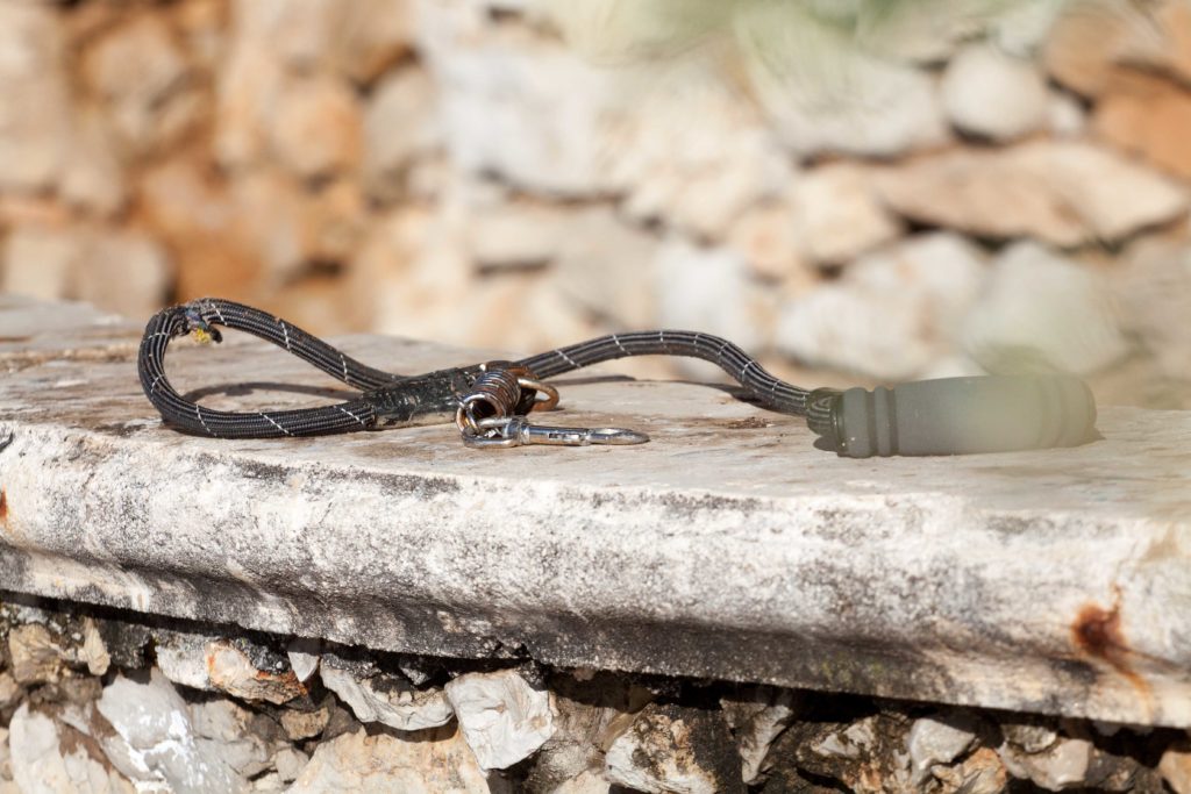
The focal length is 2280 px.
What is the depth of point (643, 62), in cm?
92.0
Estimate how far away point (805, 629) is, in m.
0.975
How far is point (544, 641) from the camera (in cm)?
103.8
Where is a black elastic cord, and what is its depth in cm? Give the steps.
Location: (408, 388)
Edges: (142, 374), (824, 402)
Size in the image = sqrt((824 - 142)**2 + (402 - 374)**2) = 683 px
Real size ~ 36.0 cm
Distance from the camera = focal length * real size / size in the image = 2280 * 36.0 / 683 = 120.2 cm
